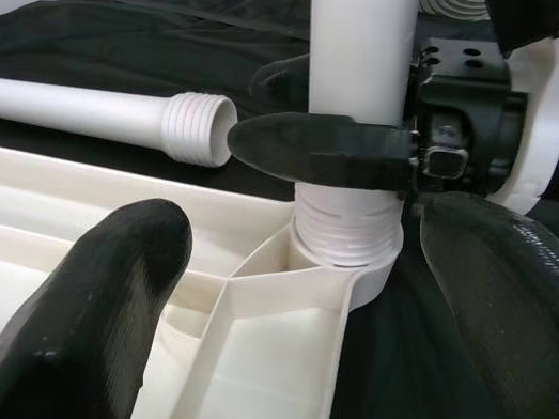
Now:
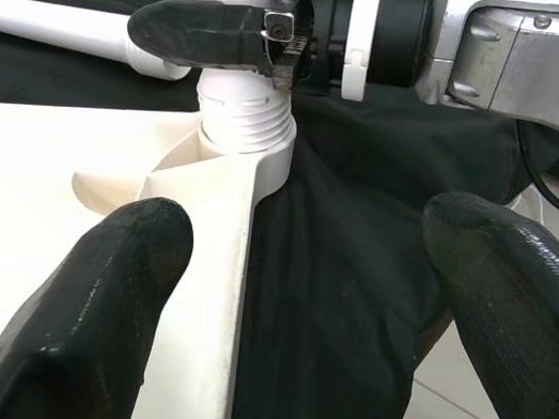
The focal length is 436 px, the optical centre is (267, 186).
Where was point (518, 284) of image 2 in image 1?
on the gripper
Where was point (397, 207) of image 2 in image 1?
hidden
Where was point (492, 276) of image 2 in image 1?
on the gripper
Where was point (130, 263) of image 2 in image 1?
on the gripper
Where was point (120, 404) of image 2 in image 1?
on the gripper
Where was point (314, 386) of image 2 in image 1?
out of view
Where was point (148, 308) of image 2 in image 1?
on the gripper
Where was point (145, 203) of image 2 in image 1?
on the gripper
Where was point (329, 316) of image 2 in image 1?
out of view
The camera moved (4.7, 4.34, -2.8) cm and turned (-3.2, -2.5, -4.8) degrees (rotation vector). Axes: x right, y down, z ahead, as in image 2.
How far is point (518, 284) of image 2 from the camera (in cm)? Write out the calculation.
In image 1: it moves with the camera, so can't triangulate
Depth ~ 6.7 cm
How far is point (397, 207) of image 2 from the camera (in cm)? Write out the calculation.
In image 1: hidden, so can't triangulate
Depth ~ 23.6 cm
